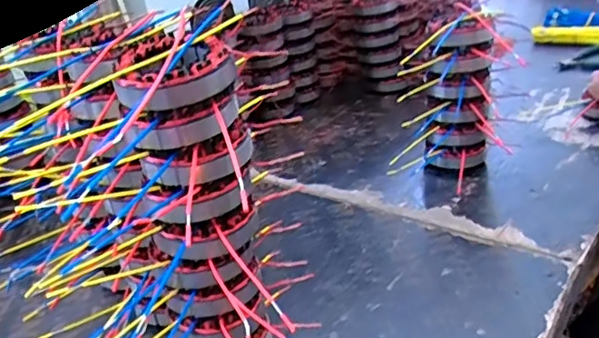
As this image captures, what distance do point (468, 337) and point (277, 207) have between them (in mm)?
323

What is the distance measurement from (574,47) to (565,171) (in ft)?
1.829

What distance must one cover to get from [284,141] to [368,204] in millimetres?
273

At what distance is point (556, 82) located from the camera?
1057 millimetres

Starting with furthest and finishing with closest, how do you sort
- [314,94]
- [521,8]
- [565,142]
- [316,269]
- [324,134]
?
[521,8] > [314,94] > [324,134] > [565,142] > [316,269]

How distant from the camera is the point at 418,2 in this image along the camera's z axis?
1.089 metres

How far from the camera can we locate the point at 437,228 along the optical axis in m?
0.663

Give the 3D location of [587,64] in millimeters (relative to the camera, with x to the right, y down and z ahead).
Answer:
(551, -200, 1074)

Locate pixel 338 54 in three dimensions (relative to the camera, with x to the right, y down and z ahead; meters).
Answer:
(0.078, -0.231, 1.141)

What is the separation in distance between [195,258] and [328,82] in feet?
2.449

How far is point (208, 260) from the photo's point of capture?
44.5 cm

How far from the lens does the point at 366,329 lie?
0.539 meters

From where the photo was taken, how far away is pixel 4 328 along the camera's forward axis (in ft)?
1.962

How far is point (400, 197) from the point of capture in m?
0.733

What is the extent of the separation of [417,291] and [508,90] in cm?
61.1

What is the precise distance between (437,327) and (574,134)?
47.6 cm

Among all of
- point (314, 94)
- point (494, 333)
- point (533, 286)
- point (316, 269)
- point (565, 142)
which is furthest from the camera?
point (314, 94)

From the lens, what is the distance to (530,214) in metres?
0.660

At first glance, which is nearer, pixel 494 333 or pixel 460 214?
pixel 494 333

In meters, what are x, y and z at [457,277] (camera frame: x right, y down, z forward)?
(0.165, 0.113, 0.587)

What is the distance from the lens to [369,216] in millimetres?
703

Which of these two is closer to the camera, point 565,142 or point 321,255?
point 321,255

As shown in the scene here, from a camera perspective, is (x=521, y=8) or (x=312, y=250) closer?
(x=312, y=250)
